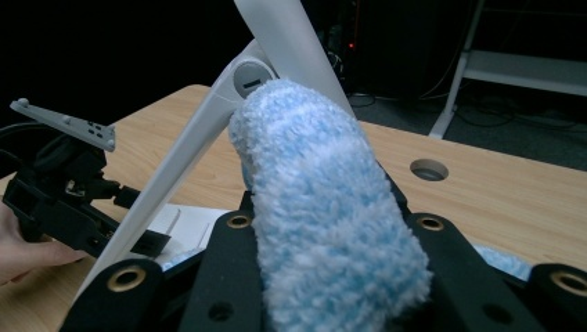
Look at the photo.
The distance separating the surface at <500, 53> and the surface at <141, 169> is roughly 1939 millimeters.
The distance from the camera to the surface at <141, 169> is 455 millimeters.
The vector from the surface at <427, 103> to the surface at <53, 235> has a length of 2015 millimeters.
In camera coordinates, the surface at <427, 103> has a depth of 1903 millimeters.
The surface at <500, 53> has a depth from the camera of 1659 millimeters.
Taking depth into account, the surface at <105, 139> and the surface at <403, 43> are 1588 millimeters apart.
